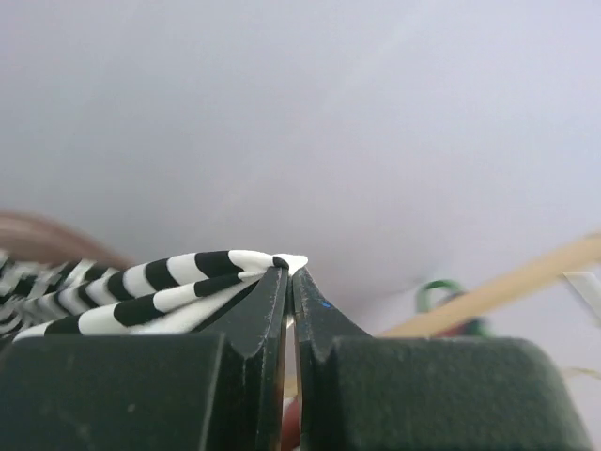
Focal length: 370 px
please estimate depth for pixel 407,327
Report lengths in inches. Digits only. 14.5
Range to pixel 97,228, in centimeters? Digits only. 49.7
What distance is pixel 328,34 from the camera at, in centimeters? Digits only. 33.6
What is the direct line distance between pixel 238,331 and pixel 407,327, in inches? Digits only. 12.7
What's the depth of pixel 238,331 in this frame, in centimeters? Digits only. 8.1
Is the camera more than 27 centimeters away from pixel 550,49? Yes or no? yes
